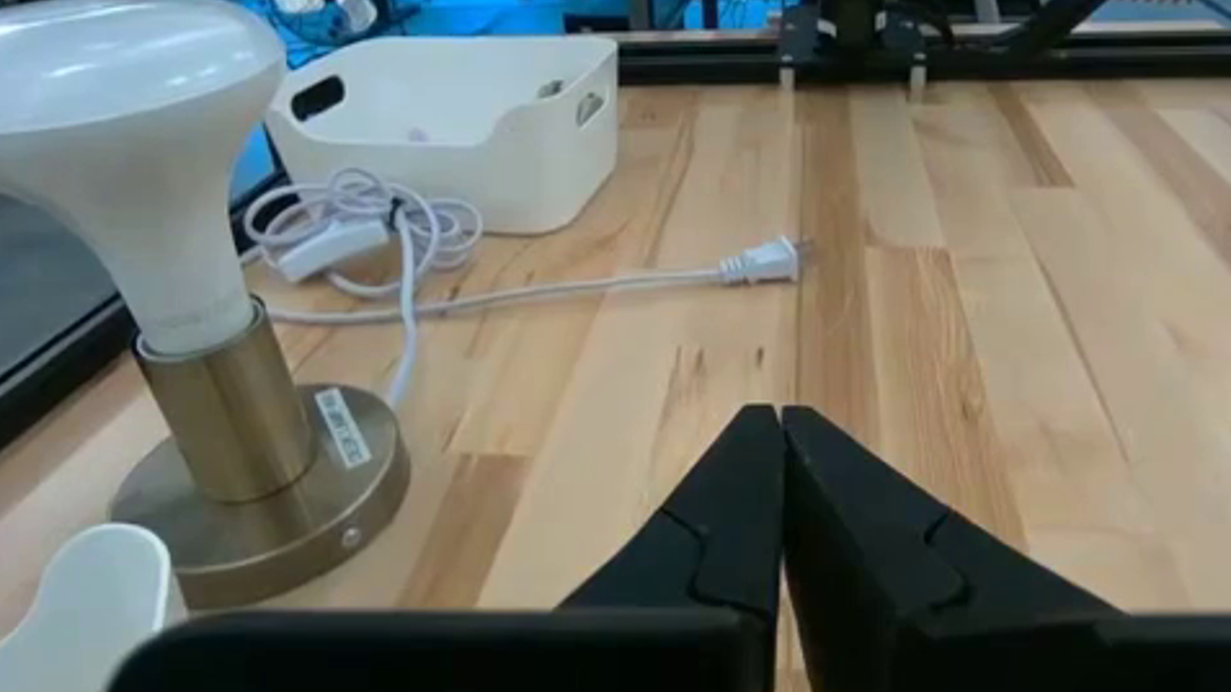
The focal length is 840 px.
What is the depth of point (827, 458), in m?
0.088
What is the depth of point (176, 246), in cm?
23.6
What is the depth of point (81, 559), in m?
0.187
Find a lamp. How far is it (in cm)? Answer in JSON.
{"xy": [83, 101], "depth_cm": 19.5}
